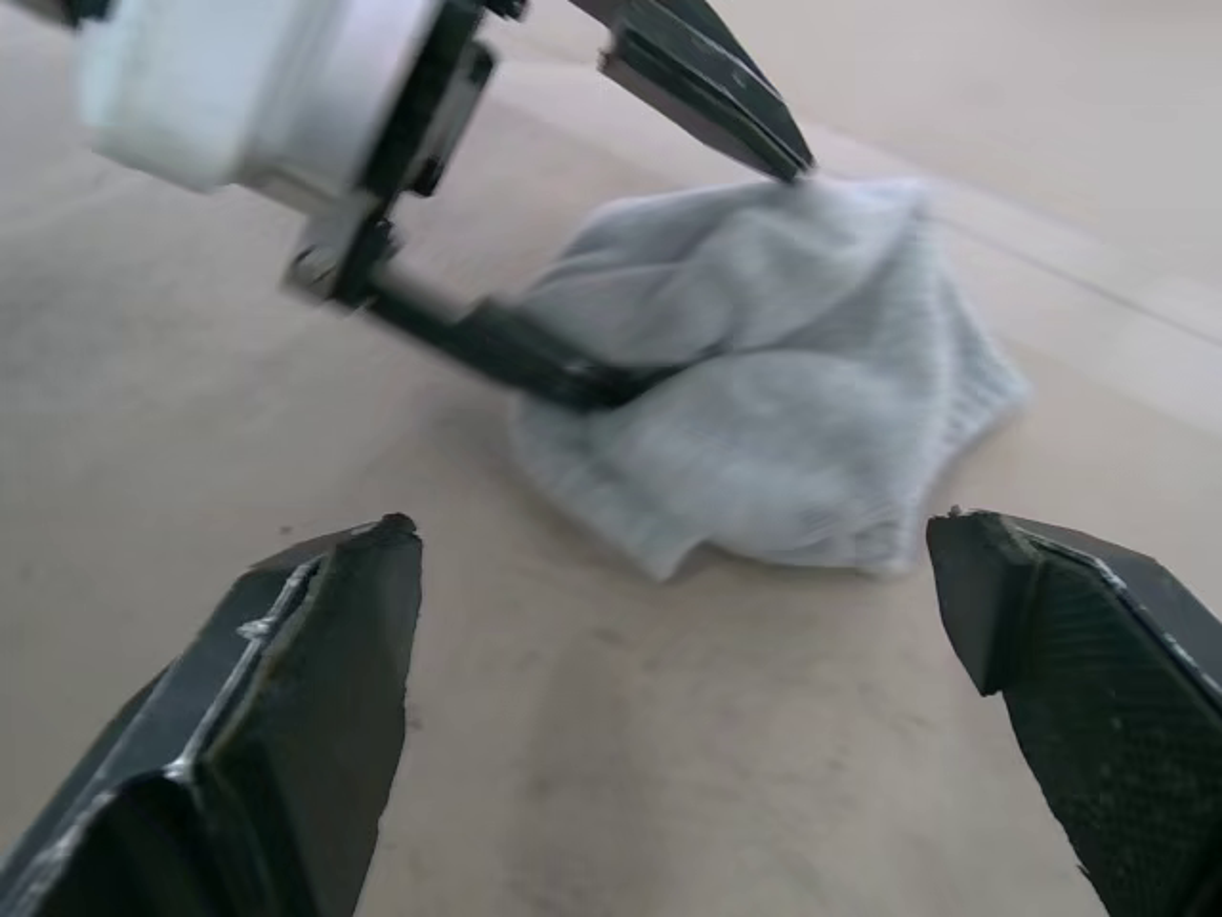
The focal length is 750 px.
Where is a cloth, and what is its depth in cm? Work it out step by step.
Position in the image: (842, 377)
Opposite edges: (761, 184), (774, 562)
Apparent size = √((774 − 761)² + (562 − 184)²) = 378 px
Real size ≈ 8.7 cm
Distance from the camera = focal length × real size / apparent size = 750 × 8.7 / 378 = 17.3 cm
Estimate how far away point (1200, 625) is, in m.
0.07
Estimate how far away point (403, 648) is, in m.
0.09
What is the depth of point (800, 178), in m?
0.17
